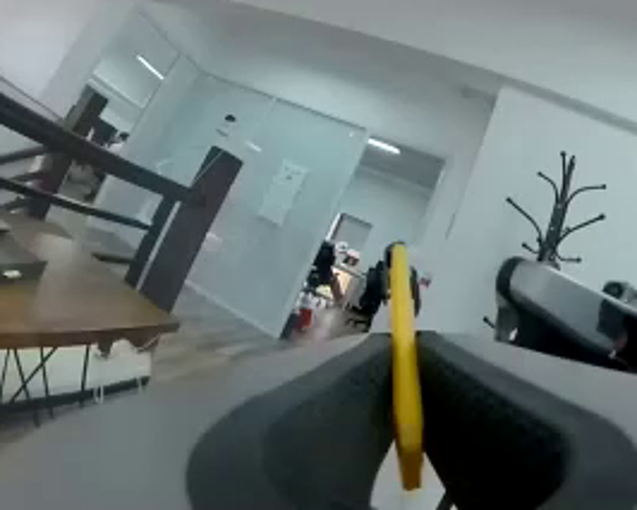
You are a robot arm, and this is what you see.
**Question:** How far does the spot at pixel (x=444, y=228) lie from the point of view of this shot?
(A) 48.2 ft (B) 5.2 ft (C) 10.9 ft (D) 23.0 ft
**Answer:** (C) 10.9 ft

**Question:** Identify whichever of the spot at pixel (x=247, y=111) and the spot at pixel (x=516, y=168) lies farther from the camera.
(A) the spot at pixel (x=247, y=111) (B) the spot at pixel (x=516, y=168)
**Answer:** (A) the spot at pixel (x=247, y=111)

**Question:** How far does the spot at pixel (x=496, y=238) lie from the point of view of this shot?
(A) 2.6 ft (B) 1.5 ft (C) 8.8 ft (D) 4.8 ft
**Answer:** (D) 4.8 ft

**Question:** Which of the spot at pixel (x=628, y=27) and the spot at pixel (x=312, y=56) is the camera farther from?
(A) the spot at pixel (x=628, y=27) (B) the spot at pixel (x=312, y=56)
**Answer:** (B) the spot at pixel (x=312, y=56)

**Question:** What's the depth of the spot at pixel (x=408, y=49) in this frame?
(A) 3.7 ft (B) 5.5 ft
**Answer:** (B) 5.5 ft

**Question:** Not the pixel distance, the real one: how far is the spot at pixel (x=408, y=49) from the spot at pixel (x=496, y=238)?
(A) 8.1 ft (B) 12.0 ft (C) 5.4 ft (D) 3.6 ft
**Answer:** (D) 3.6 ft

